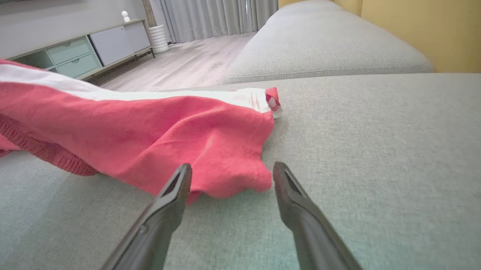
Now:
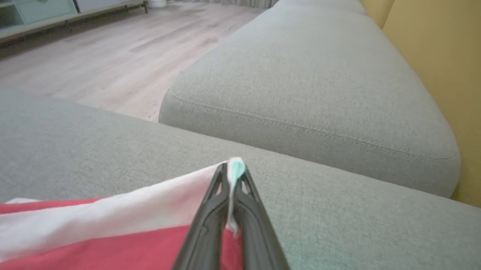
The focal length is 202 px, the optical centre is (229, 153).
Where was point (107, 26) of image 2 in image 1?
[126, 73]
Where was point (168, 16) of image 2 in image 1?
[174, 55]
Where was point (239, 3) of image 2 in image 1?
[229, 33]
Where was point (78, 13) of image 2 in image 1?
[103, 66]
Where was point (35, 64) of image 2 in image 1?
hidden
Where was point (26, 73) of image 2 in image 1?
hidden
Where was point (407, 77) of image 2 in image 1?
[384, 34]
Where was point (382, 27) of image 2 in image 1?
[360, 15]
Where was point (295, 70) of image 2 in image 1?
[306, 44]
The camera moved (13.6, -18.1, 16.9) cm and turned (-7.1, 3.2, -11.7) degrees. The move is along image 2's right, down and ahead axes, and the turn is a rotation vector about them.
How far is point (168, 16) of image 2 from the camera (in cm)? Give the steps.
Same point in image 1: (174, 55)
Lens distortion: small
Corrected for the turn = (174, 55) rotated by (7.1, -3.2, 11.7) degrees = (183, 9)
Parallax in x = 183 − 168 = 15 px
Pixels from centre = 183 − 229 = -46 px
Depth = (focal length × move right − pixels from centre × move ahead) ÷ parallax = (202 × 13.6 − (-46) × 16.9) ÷ 15 = (2747.2 − (-777.4)) ÷ 15 = 3524.6 ÷ 15 = 235.0 cm
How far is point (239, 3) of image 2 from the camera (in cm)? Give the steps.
Same point in image 1: (229, 33)
Lens distortion: small
Corrected for the turn = (229, 33) rotated by (7.1, -3.2, 11.7) degrees = (246, -2)
Parallax in x = 246 − 239 = 7 px, too small to triangulate
Estimated depth ≈ 289.4 cm
